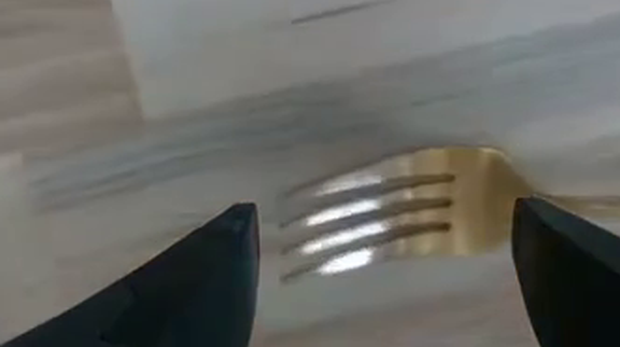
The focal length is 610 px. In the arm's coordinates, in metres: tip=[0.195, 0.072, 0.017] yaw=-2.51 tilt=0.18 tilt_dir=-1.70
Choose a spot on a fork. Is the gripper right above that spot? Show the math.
Fork: at (400, 215)
Where the gripper would land: (355, 178)
Offset right in the picture ~ 0.011 m
Offset up in the picture ~ -0.009 m
Picture right, in the arm's axes = (cos(yaw), sin(yaw)) = (cos(-2.51), sin(-2.51)) = (-0.807, -0.590)
Picture up, in the arm's axes = (-sin(yaw), cos(yaw)) = (0.590, -0.807)
Move = offset right * picture right + offset up * picture up = 0.011 * (-0.807, -0.590) + (-0.009) * (0.590, -0.807) = (-0.014, 0.001) m
Target = tip + move = (0.195, 0.072) + (-0.014, 0.001) = (0.181, 0.073) m
Distance to move = sqrt((-0.014)**2 + 0.001**2) = 0.014 m
Lined up (within 0.02 m)? 0.014 < 0.02, so yes
